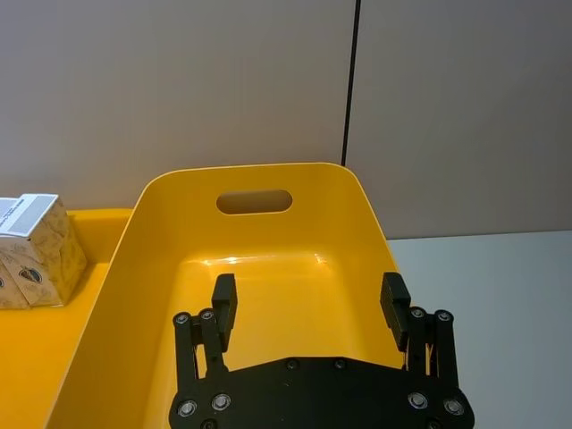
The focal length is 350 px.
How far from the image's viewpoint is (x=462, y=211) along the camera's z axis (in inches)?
16.55

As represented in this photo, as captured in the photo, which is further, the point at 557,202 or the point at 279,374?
the point at 557,202

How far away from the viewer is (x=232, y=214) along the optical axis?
384mm

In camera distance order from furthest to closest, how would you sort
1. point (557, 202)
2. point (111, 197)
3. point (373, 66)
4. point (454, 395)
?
1. point (557, 202)
2. point (111, 197)
3. point (373, 66)
4. point (454, 395)

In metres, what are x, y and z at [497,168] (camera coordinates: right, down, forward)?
(0.230, -0.050, 0.382)

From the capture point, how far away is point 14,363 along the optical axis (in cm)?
31.6

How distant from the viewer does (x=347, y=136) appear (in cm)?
35.1

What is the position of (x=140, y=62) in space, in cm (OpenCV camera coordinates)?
(-12.4, -12.9, 29.4)

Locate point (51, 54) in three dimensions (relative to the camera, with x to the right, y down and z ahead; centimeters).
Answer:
(-19.5, -13.2, 28.7)

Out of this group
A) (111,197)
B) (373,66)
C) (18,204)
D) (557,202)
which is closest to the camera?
(373,66)

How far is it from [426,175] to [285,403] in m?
0.331

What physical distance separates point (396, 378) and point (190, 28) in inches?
11.25

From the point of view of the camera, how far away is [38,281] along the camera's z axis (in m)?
0.331

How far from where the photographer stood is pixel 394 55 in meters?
0.302

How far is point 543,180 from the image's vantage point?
1.297 ft

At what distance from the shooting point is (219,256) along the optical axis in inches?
16.14

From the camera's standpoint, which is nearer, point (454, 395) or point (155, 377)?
point (454, 395)

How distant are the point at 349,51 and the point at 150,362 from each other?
315 millimetres

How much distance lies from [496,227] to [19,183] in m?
0.550

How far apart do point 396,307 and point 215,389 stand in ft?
0.268

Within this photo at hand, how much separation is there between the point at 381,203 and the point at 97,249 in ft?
1.072

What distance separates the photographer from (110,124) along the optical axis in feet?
1.075

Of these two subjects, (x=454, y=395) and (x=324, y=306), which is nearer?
(x=454, y=395)
